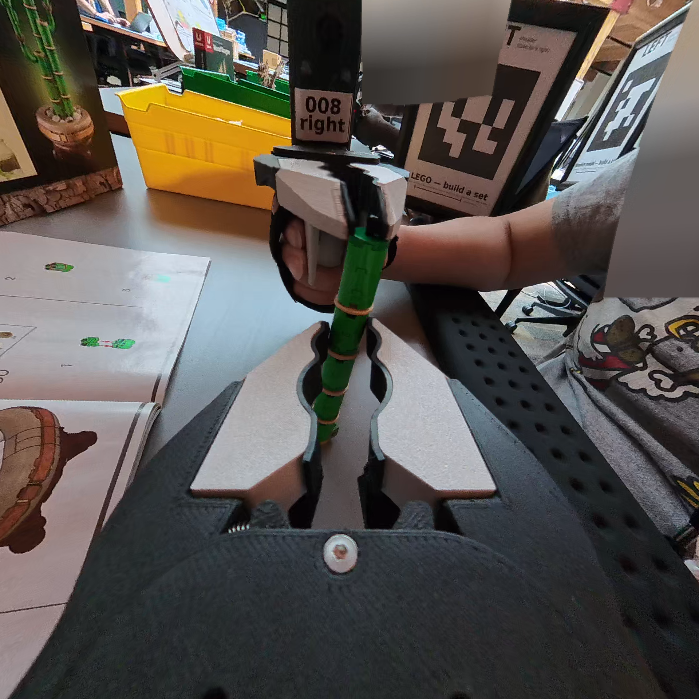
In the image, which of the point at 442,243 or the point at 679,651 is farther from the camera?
the point at 442,243

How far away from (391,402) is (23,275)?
319mm

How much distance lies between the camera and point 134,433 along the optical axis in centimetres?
15.5

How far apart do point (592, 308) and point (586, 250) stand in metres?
0.064

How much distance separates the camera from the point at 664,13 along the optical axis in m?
4.072

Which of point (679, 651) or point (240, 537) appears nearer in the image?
point (240, 537)

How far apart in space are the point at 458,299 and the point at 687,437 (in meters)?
0.218

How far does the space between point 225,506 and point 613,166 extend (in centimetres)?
43.3

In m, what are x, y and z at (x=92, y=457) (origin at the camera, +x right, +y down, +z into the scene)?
(-0.126, 0.052, 0.143)

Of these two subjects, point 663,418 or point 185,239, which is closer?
point 663,418

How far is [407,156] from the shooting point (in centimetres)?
58.8

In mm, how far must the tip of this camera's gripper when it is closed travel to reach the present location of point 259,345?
117

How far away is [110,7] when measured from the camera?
2.977 metres

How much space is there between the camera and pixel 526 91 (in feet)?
1.534

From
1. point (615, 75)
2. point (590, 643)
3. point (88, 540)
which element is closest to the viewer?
point (590, 643)

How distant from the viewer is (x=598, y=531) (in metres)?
0.170

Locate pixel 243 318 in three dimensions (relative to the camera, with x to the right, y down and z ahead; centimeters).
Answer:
(-9.4, -2.8, 26.1)

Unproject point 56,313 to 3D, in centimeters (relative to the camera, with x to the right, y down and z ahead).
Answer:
(-21.3, -2.6, 21.3)

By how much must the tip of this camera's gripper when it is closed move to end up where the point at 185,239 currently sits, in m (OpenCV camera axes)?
(-0.189, -0.113, 0.186)

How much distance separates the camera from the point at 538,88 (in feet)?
1.509

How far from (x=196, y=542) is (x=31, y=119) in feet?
1.402

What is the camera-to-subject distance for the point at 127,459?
0.483 ft

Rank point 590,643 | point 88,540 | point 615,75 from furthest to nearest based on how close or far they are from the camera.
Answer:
point 615,75 > point 88,540 > point 590,643

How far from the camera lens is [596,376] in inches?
10.72

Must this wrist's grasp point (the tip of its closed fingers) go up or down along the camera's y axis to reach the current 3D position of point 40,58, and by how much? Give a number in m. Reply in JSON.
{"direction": "up", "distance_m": 0.253}

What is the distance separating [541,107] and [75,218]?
2.195ft

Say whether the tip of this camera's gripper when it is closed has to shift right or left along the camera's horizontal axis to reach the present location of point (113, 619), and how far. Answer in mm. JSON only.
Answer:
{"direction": "left", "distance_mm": 34}
